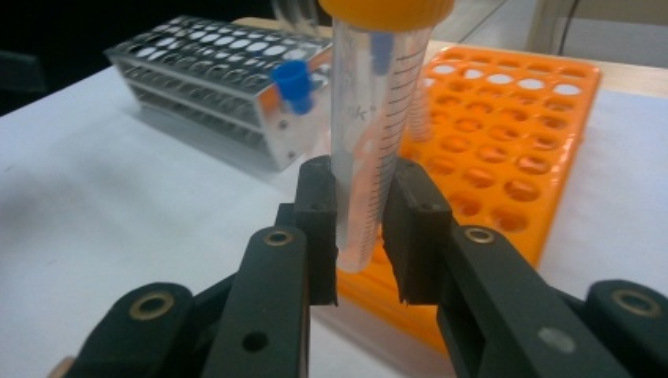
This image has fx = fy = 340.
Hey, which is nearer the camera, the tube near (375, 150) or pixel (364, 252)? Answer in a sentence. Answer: For the tube near (375, 150) versus pixel (364, 252), closer to the camera is the tube near (375, 150).
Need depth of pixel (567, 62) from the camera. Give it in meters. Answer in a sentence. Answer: Pixel (567, 62) has a depth from the camera of 0.261 m.
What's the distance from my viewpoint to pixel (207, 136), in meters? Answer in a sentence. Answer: Pixel (207, 136) appears at a camera distance of 0.349 m.
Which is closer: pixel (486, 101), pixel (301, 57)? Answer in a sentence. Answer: Measured from the camera, the closer of pixel (486, 101) and pixel (301, 57) is pixel (486, 101).
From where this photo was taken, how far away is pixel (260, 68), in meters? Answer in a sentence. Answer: The distance between the lens and pixel (260, 68) is 0.272 m.
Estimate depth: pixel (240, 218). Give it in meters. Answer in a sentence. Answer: Pixel (240, 218) lies at roughly 0.262 m from the camera.
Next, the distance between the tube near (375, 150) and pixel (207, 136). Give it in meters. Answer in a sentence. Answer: Pixel (207, 136) lies at a distance from the tube near (375, 150) of about 0.312 m.
